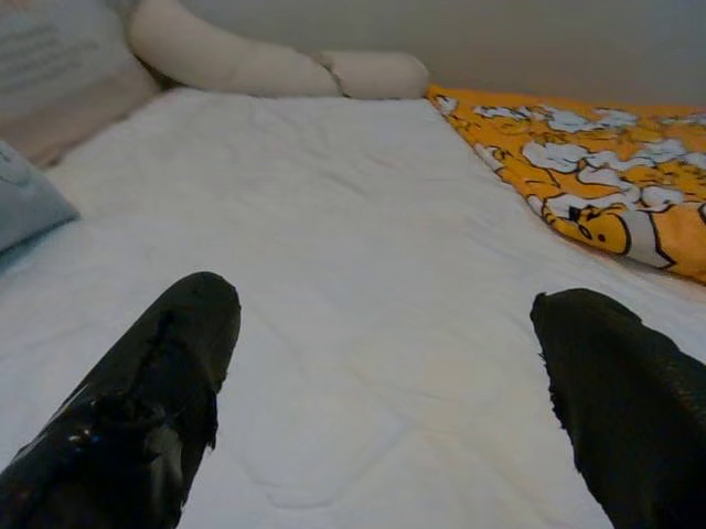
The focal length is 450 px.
### Quick one: depth of the point at (167, 239)? Tell me briefly.
Roughly 51.3 cm.

### Quick one: depth of the point at (201, 147)? Tell me briefly.
Roughly 77.8 cm.

### Quick one: depth of the point at (130, 368)? Tell me briefly.
Roughly 6.4 cm.

